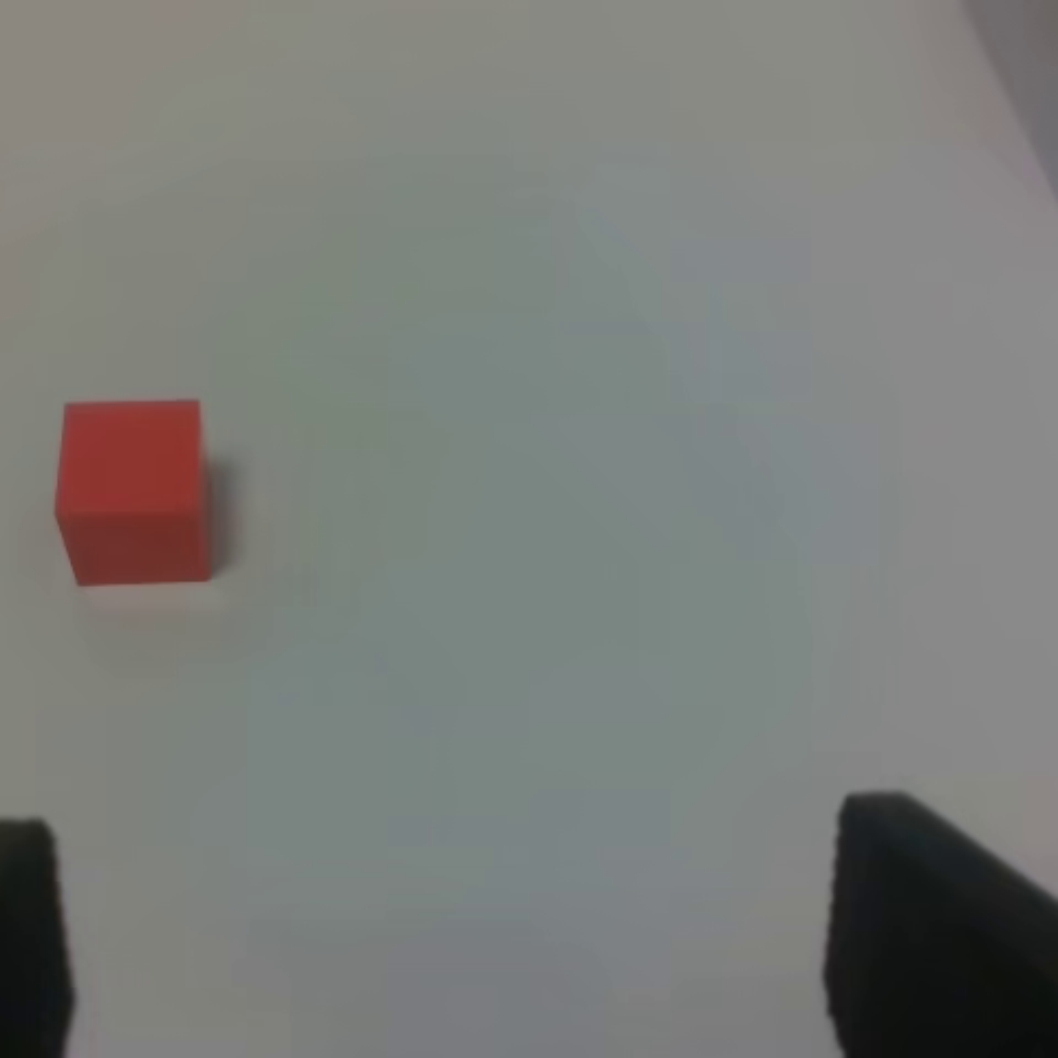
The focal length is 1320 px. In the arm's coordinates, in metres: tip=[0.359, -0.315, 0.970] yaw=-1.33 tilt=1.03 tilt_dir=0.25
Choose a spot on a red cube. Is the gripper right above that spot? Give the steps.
Red cube: at (131, 494)
Where the gripper would land: below the picture
Error right in the picture ≈ -0.078 m
Error up in the picture ≈ 0.190 m
Picture right, in the arm's axes = (cos(yaw), sin(yaw)) = (cos(-1.33), sin(-1.33)) = (0.238, -0.971)
Picture up, in the arm's axes = (-sin(yaw), cos(yaw)) = (0.971, 0.238)
Move = error right · picture right + error up · picture up = -0.078 · (0.238, -0.971) + 0.190 · (0.971, 0.238) = (0.166, 0.121) m
New position = tip + move = (0.359, -0.315) + (0.166, 0.121) = (0.525, -0.194) m
Distance to move = √(0.166² + 0.121²) = 0.205 m
Lined up (within 0.02 m)? 0.205 ≥ 0.02, so no
